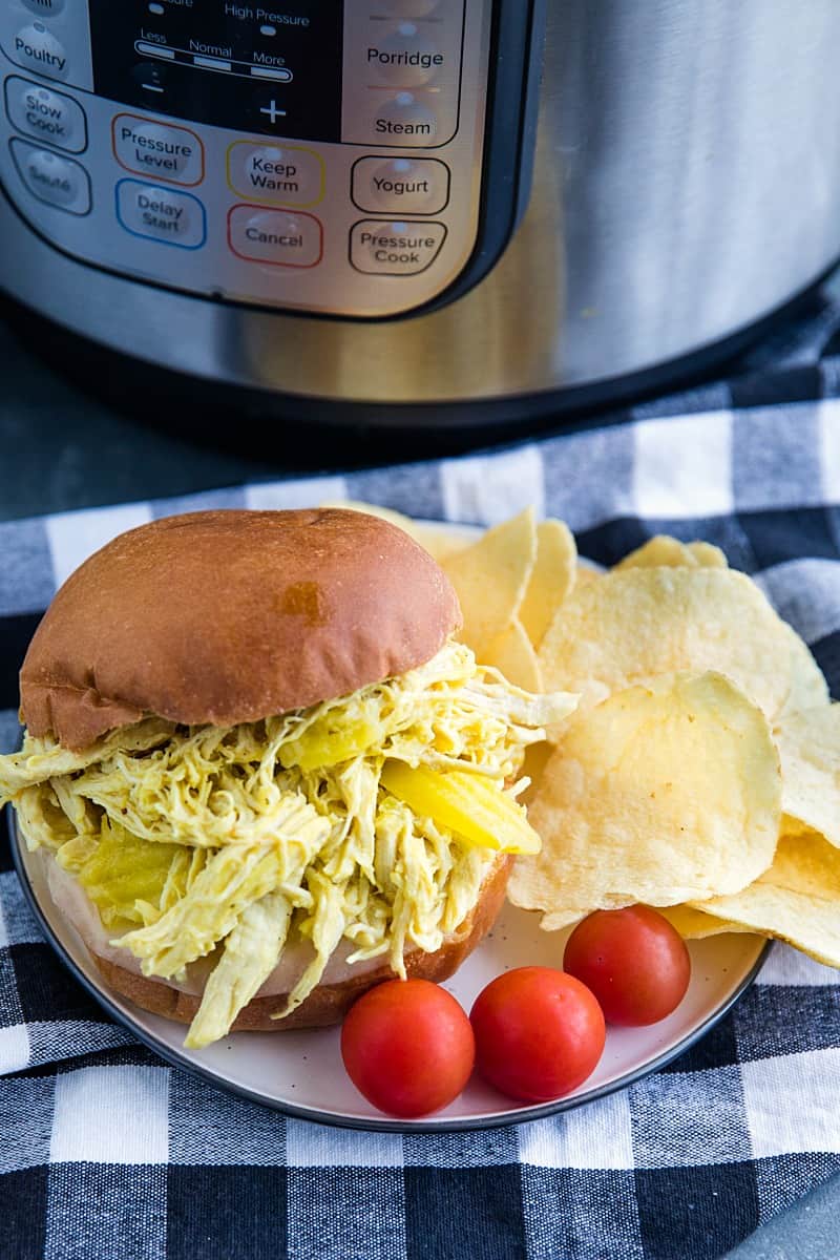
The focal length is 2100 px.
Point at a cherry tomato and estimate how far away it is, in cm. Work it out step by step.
Location: (537, 1033)
Edge pixels: (518, 968), (554, 1097)
Span in the image = √((554 - 518)² + (1097 - 968)²) = 134 px
Real span ≈ 3.1 cm
Depth = focal length · real span / span in the image = 2100 · 3.1 / 134 = 48.6 cm
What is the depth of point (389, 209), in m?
0.540
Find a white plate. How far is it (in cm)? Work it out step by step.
Location: (319, 1061)
Edge pixels: (74, 972), (702, 1029)
Span in the image = √((702 - 74)² + (1029 - 972)²) = 631 px
Real span ≈ 14.9 cm
Depth = focal length · real span / span in the image = 2100 · 14.9 / 631 = 49.6 cm
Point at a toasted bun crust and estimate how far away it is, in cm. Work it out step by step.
Location: (232, 623)
Edge pixels: (24, 664), (443, 578)
Span in the image = √((443 - 24)² + (664 - 578)²) = 428 px
Real span ≈ 9.8 cm
Depth = focal length · real span / span in the image = 2100 · 9.8 / 428 = 48.1 cm
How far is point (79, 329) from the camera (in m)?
0.611
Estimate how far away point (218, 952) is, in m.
0.481
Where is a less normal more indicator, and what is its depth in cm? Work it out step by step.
Location: (213, 61)
Edge pixels: (134, 44), (294, 77)
Span in the image = √((294 - 134)² + (77 - 44)²) = 163 px
Real span ≈ 3.9 cm
Depth = focal length · real span / span in the image = 2100 · 3.9 / 163 = 50.2 cm
